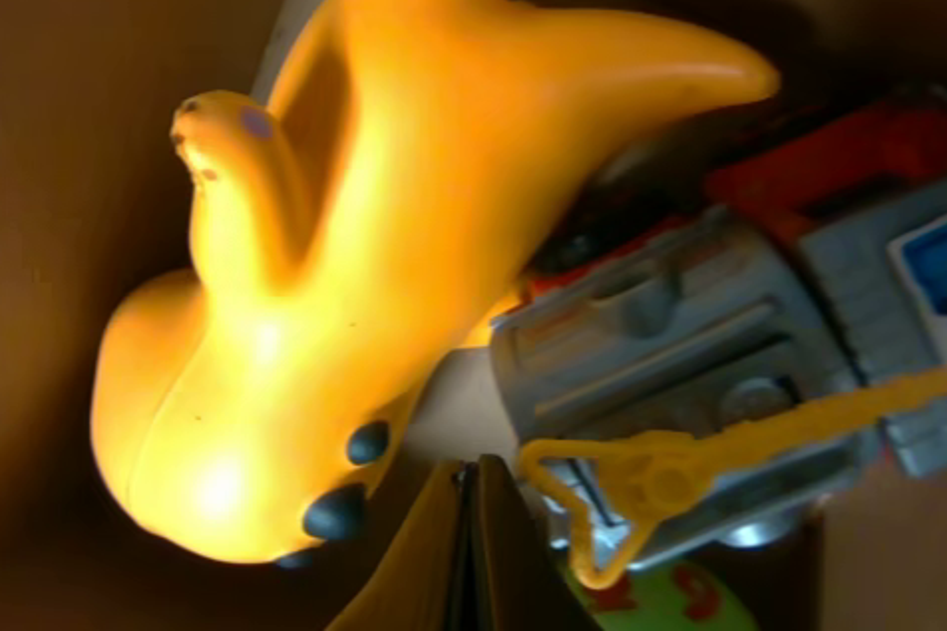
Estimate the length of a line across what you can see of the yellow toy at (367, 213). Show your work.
True span ≈ 12.6 cm
Edges: (108, 486), (561, 10)
Apparent span = √((561 - 108)² + (486 - 10)²) = 657 px
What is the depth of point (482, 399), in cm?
17.5
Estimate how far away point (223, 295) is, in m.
0.110
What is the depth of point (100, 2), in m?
0.115
